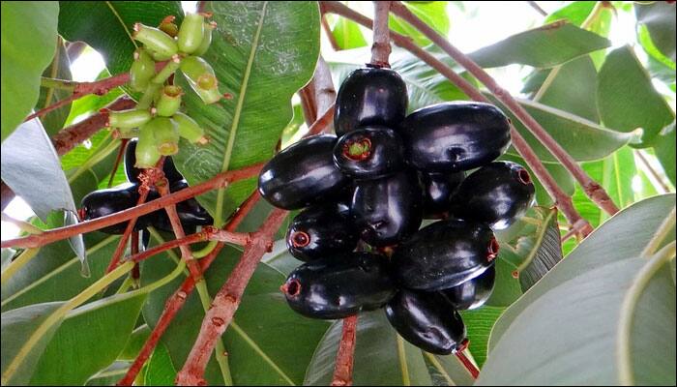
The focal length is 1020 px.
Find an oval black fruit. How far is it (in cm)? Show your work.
Position in the image: (339, 285)
Endpoints: (284, 294), (391, 278)
Apparent size = sqrt((391 - 284)^2 + (294 - 278)^2) = 108 px
Physical size ≈ 2.6 cm
Depth = focal length * physical size / apparent size = 1020 * 2.6 / 108 = 24.6 cm
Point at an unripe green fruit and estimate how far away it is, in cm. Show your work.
Position in the image: (201, 78)
Endpoints: (187, 56), (216, 101)
Apparent size = sqrt((216 - 187)^2 + (101 - 56)^2) = 54 px
Physical size ≈ 1.3 cm
Depth = focal length * physical size / apparent size = 1020 * 1.3 / 54 = 24.6 cm
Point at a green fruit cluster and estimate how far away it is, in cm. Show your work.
Position in the image: (161, 87)
Endpoints: (144, 166), (191, 14)
Apparent size = sqrt((191 - 144)^2 + (166 - 14)^2) = 159 px
Physical size ≈ 4.1 cm
Depth = focal length * physical size / apparent size = 1020 * 4.1 / 159 = 26.3 cm
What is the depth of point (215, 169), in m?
0.291
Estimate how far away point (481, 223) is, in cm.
25.8
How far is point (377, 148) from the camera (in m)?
0.245
